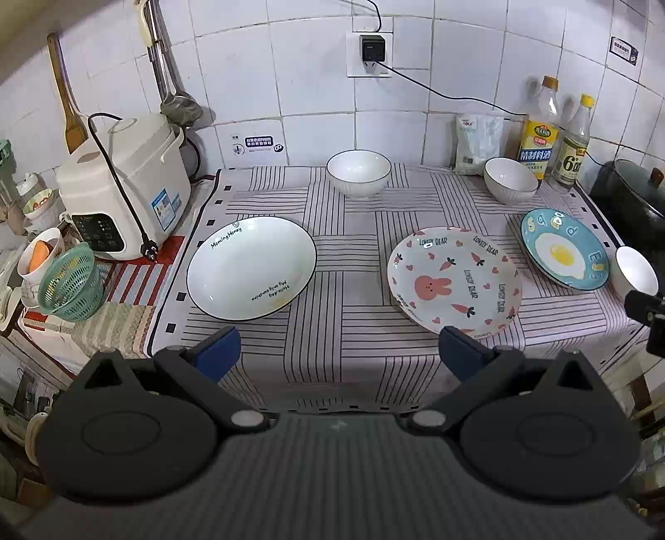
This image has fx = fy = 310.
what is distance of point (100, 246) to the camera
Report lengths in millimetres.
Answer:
about 447 millimetres
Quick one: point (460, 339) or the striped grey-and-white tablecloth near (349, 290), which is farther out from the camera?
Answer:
the striped grey-and-white tablecloth near (349, 290)
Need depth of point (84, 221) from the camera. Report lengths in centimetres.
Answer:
about 40.5 centimetres
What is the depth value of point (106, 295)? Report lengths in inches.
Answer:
about 17.9 inches
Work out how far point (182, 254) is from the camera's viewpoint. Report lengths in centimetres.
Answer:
about 51.2 centimetres
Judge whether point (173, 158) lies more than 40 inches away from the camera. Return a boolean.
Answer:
false
